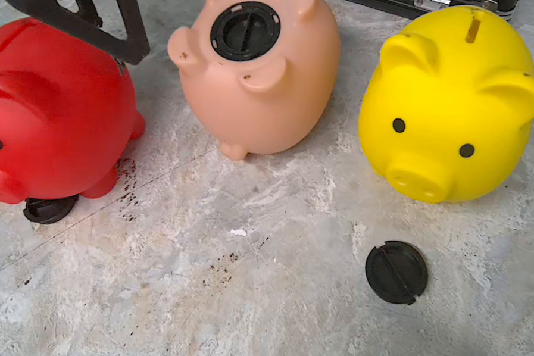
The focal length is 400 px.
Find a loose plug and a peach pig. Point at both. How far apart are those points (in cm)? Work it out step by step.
Loose plug: at (396, 271), depth ≈ 25.2 cm
Peach pig: at (265, 99), depth ≈ 23.8 cm
Offset in the image plane ≈ 12.8 cm
Depth offset = 25.2 − 23.8 = 1.4 cm
Total distance = √(offset in the image plane² + depth offset²) = √(12.8² + 1.4²) = 12.9 cm
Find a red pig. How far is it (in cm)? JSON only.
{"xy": [30, 105], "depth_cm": 23.1}
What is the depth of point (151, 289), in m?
0.258
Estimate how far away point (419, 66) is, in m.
0.212
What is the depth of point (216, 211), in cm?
28.7
